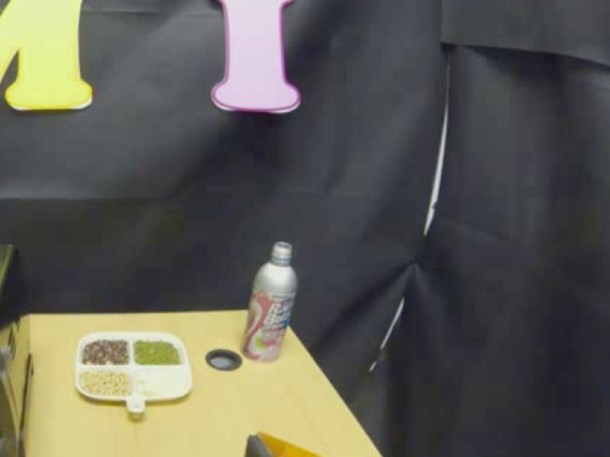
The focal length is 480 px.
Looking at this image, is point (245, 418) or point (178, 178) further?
point (178, 178)

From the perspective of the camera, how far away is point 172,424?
494 millimetres

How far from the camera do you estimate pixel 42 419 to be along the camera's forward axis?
17.45 inches

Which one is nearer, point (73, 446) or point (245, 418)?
point (73, 446)

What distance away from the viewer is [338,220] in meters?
0.941

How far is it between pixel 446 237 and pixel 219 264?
490 mm

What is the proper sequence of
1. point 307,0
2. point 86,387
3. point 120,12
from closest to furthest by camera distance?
point 86,387 < point 120,12 < point 307,0

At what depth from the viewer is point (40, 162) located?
66.6 cm

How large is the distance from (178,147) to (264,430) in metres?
0.525

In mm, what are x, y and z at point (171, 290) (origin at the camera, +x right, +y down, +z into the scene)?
(-248, 132, 838)

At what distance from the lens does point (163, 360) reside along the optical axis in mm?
606

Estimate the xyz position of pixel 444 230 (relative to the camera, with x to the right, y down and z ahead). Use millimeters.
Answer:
(309, 0, 983)

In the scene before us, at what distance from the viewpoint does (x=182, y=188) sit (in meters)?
0.788

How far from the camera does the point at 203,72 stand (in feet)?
2.452

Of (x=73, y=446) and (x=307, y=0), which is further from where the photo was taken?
(x=307, y=0)

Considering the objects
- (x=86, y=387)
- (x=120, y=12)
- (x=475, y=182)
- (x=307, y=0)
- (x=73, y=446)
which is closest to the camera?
(x=73, y=446)

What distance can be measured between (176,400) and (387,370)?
688mm

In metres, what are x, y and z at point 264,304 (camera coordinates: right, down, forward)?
(-0.055, 0.121, 0.651)

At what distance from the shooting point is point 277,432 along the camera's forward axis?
1.705 ft

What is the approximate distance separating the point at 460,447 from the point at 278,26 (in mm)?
987

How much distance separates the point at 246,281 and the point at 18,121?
0.537 m

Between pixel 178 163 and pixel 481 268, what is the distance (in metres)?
0.625

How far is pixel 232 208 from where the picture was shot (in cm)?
84.0
